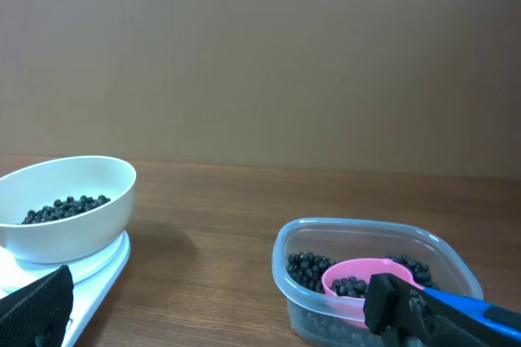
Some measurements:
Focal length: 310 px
* **the bowl at 57,241 left/right of gripper:** Left
* **remaining gripper advance to the bowl at 57,241:** 0.168m
* **gripper tip distance to the pink scoop at 361,268:** 0.254m
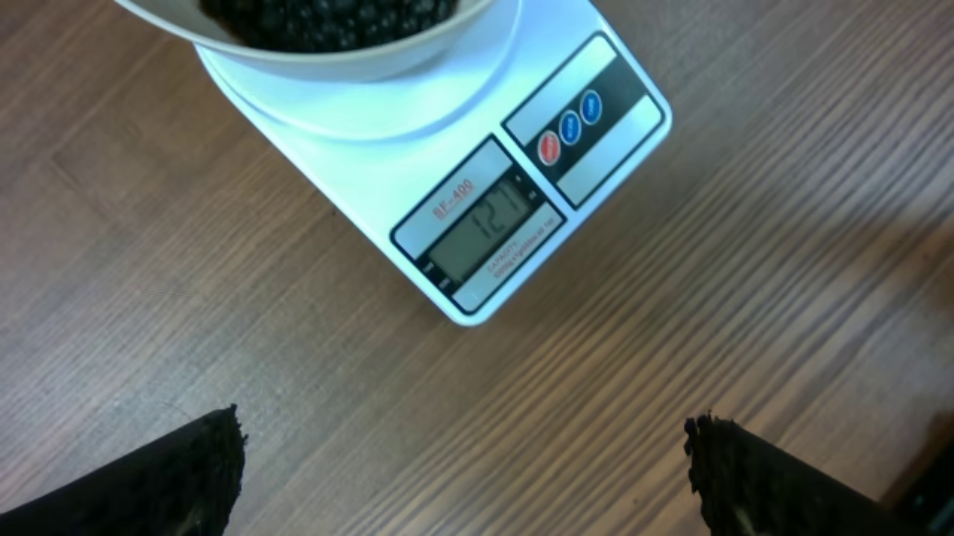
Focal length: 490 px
* **the bowl at 365,64 left/right of gripper:** Left
* **remaining gripper advance to the scale at 468,154:** 0.151m
* **gripper tip distance to the display at 488,222:** 0.143m
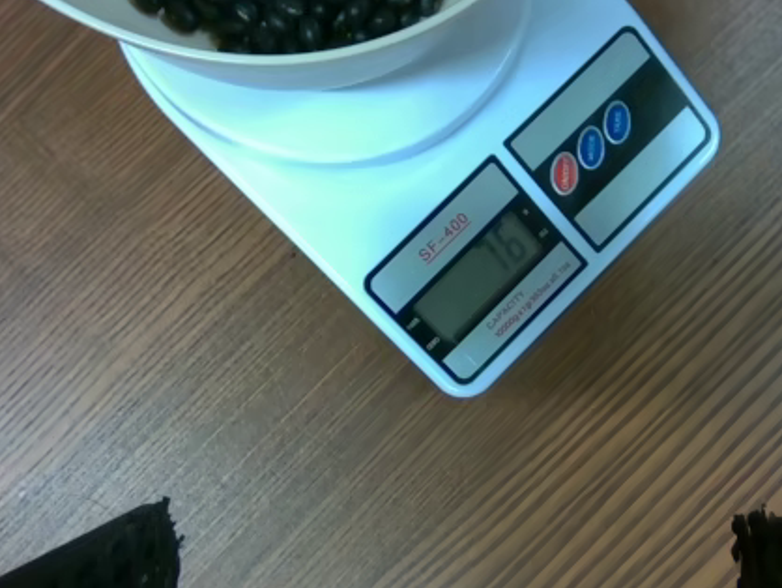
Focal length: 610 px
* **the bowl at 328,70 left/right of gripper:** Left
* **remaining gripper advance to the scale at 464,178:** 0.151m
